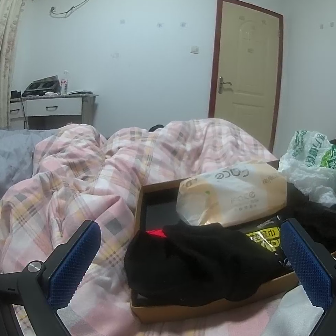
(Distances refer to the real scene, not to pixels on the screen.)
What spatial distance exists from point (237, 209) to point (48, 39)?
2.511 m

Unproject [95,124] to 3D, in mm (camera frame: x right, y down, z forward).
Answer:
(-792, -466, 2158)

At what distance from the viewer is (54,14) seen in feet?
5.367

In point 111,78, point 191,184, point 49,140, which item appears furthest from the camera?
point 111,78

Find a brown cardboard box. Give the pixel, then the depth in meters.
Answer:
[204, 309], 0.152 meters

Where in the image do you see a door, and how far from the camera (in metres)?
(247, 80), 2.181 metres

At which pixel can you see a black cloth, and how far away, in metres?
(204, 264), 0.153 metres

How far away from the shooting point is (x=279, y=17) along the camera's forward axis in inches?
75.35

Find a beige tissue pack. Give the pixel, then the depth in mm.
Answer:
(232, 193), 283 mm

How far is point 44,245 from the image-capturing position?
191mm

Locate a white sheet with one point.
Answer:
(287, 331)

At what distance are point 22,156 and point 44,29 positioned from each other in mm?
2144

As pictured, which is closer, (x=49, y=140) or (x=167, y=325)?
(x=167, y=325)

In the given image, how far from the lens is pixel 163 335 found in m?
0.144

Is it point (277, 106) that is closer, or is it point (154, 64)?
point (154, 64)

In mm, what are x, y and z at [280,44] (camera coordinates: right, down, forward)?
(1370, -1544, 2044)

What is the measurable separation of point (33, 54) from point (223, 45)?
7.065 feet

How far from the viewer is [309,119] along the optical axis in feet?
5.898

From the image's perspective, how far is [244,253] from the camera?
0.158 meters

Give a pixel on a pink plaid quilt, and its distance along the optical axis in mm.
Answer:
(77,180), 332 mm

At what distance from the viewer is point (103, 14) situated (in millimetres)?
1750

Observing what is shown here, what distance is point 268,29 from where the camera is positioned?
6.467 ft

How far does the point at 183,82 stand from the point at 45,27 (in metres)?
1.744
